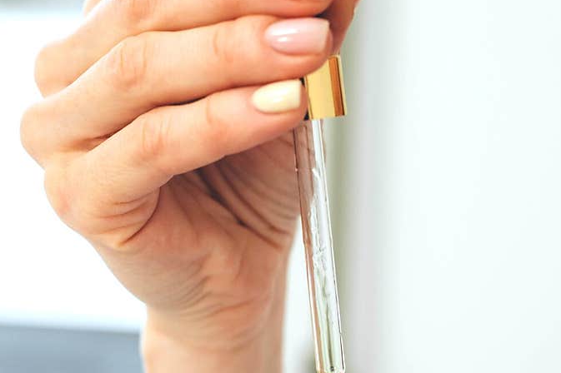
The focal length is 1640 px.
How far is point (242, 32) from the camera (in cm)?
37.6
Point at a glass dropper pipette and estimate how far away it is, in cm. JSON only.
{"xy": [320, 227], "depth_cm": 40.7}
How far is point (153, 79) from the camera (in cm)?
38.6
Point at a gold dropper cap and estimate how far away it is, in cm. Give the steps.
Pixel: (326, 90)
Opposite edges: (323, 116), (333, 54)
Span in the image = √((333 - 323)² + (116 - 54)²) = 63 px
Actual span ≈ 1.5 cm
Distance = focal length × actual span / span in the image = 1640 × 1.5 / 63 = 39.0 cm
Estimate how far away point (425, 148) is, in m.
0.781
